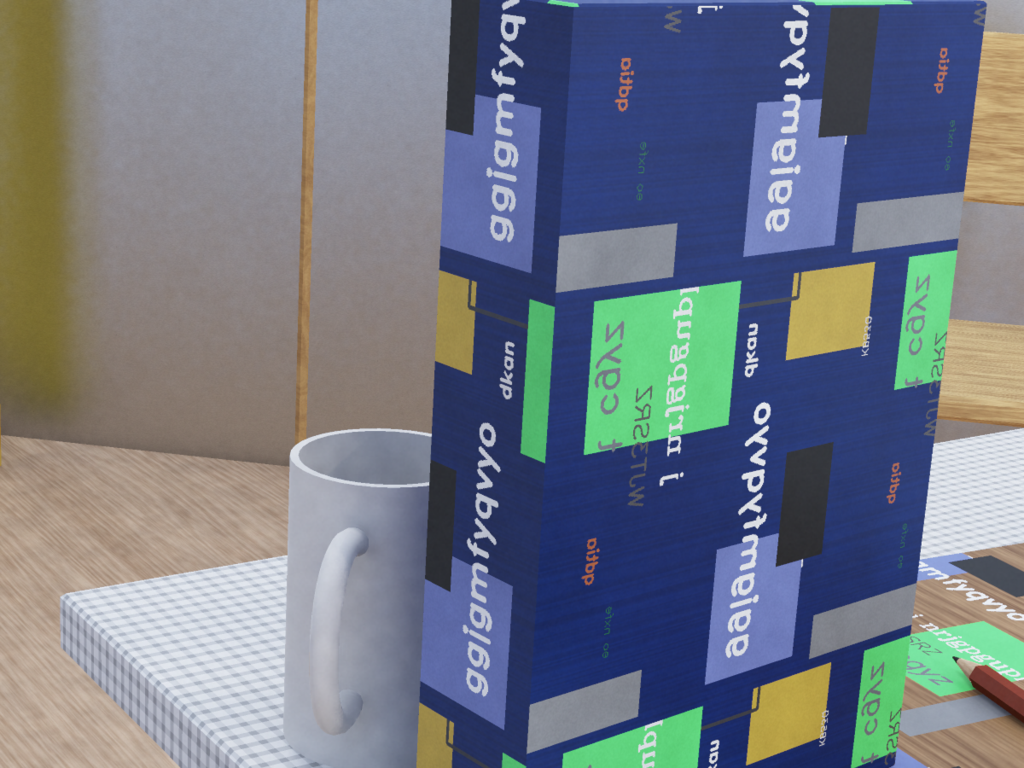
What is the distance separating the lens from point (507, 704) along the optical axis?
0.571 m

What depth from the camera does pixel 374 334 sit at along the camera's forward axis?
10.406 ft

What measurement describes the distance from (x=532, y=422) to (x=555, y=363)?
2.0cm

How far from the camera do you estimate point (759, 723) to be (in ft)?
2.094

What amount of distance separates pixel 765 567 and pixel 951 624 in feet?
0.811

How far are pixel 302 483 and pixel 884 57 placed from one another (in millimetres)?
245

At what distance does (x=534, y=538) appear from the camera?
551 mm

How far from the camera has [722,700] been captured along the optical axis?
622 mm

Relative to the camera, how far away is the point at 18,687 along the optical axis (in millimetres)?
2363

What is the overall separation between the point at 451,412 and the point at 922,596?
0.370m

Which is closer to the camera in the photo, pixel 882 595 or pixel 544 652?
pixel 544 652

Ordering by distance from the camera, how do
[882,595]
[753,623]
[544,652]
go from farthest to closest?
1. [882,595]
2. [753,623]
3. [544,652]

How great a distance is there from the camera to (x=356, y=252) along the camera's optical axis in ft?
10.301

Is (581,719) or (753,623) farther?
(753,623)

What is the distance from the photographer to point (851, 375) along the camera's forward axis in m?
0.624

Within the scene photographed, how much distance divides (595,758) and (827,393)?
14.1cm

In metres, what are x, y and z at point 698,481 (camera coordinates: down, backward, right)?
(0.031, -0.588, 0.058)

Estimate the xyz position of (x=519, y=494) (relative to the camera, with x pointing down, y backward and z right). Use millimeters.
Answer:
(32, -553, 2)

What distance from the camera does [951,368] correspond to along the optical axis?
232.3 centimetres

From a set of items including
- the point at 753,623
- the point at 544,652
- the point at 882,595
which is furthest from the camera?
the point at 882,595

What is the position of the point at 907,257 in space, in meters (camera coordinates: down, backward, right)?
(-0.042, -0.628, 0.132)

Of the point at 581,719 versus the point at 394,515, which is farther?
the point at 394,515

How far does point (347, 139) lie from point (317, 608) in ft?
8.272
